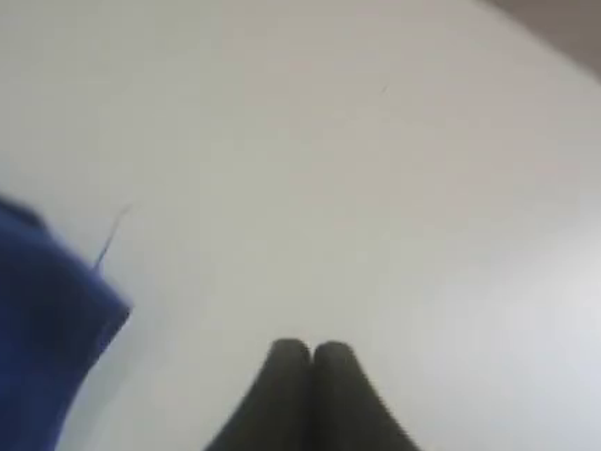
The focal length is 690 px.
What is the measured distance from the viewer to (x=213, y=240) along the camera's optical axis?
0.280m

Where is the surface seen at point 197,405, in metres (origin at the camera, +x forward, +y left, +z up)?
(0.254, 0.037, -0.066)

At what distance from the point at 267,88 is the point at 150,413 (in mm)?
154

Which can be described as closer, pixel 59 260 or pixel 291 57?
pixel 59 260

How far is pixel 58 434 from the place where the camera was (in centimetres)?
23.2

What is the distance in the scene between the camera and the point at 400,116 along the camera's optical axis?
0.342 m

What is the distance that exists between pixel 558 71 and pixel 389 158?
14.0 cm

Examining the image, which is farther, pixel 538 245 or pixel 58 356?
pixel 538 245

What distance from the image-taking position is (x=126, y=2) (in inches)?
12.20

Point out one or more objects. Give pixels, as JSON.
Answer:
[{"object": "loose thread", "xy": [112, 236]}]

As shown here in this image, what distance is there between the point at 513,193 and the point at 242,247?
0.149 metres

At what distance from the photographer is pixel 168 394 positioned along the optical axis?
0.825ft

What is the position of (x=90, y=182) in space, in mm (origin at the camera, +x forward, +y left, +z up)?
(271, 82, 17)

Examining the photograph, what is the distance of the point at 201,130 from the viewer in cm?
29.8

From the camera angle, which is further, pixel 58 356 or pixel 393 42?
pixel 393 42

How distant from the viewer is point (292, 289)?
28.4 cm

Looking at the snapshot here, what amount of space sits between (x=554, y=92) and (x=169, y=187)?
9.15 inches

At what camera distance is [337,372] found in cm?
10.4
